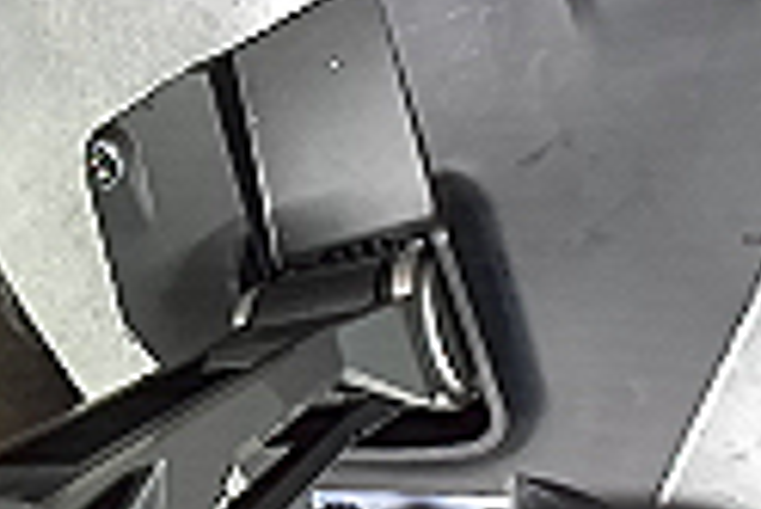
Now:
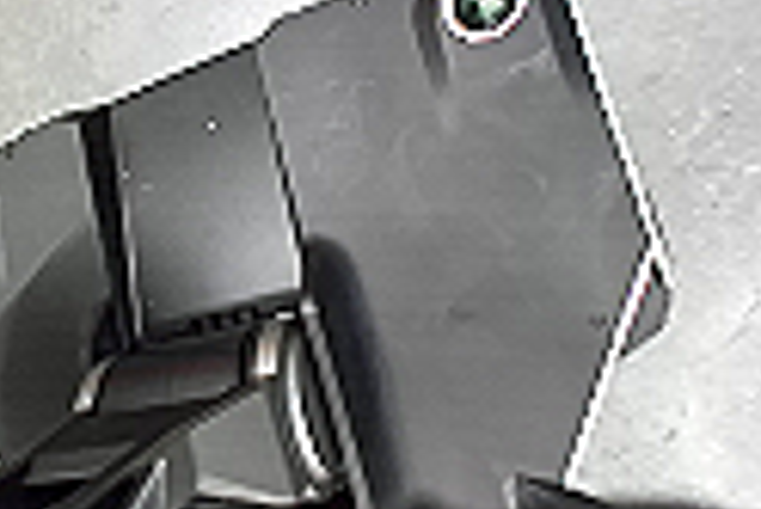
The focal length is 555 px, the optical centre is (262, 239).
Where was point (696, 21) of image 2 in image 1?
out of view
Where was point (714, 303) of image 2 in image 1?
out of view
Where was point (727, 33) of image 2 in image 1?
out of view
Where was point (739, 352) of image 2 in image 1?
out of view
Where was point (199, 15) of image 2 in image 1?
out of view
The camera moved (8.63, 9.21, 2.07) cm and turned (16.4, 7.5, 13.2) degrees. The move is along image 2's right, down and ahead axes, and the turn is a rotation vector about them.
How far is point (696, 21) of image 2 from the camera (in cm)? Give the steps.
Match in image 1: out of view, so can't triangulate
Depth: about 56.8 cm
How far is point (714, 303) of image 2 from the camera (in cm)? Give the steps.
Match in image 1: out of view, so can't triangulate
Depth: about 57.6 cm
